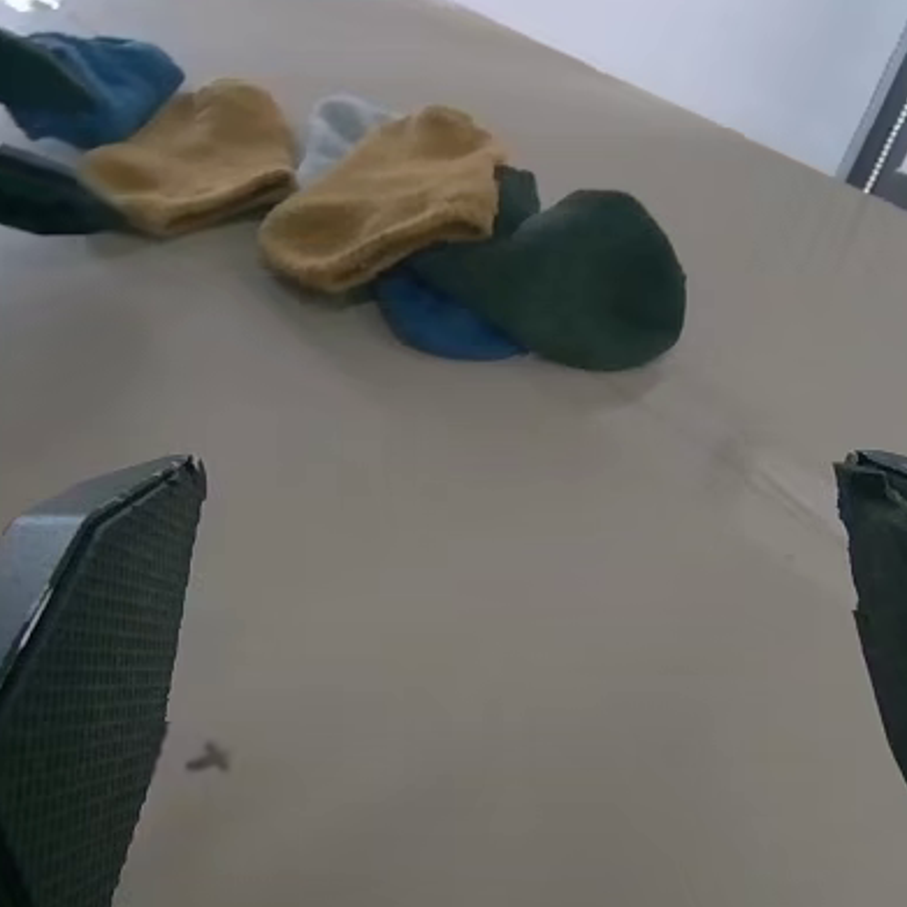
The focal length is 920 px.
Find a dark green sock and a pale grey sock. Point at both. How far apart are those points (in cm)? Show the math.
Dark green sock: at (578, 281), depth ≈ 35.8 cm
Pale grey sock: at (342, 119), depth ≈ 49.4 cm
Offset across the image ≈ 14.9 cm
Depth offset = 49.4 − 35.8 = 13.6 cm
Straight-line distance = √(offset across the image² + depth offset²) = √(14.9² + 13.6²) = 20.2 cm
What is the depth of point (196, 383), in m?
0.305
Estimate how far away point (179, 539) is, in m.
0.094
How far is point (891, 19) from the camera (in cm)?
77.3
